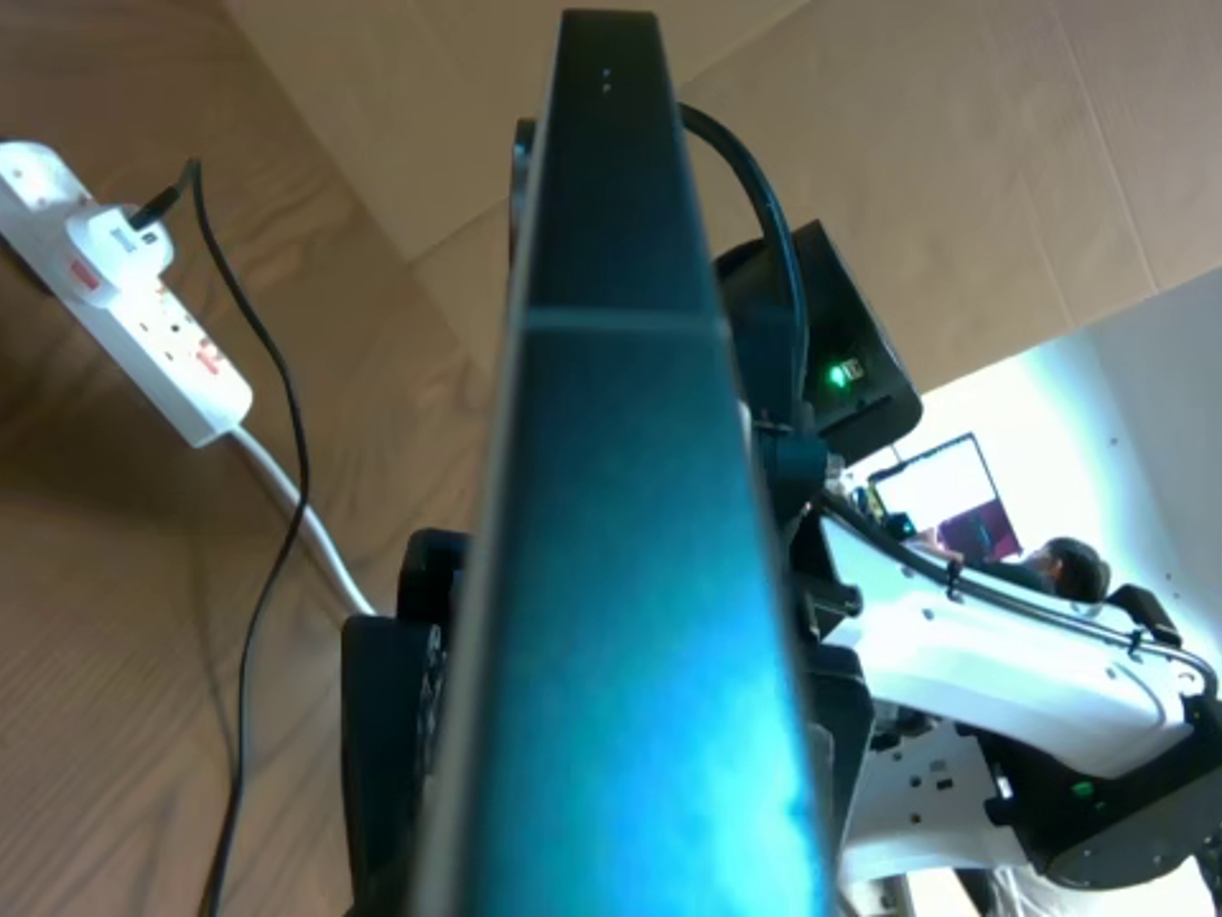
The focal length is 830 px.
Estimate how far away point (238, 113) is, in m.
0.755
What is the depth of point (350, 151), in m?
0.871
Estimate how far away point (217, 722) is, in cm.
46.4
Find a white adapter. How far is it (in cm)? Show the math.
Location: (98, 258)
Edge pixels: (78, 316), (167, 236)
Span in the image = sqrt((167 - 78)^2 + (316 - 236)^2) = 120 px
Real span: about 7.1 cm
Distance from the camera = focal length * real span / span in the image = 830 * 7.1 / 120 = 49.1 cm
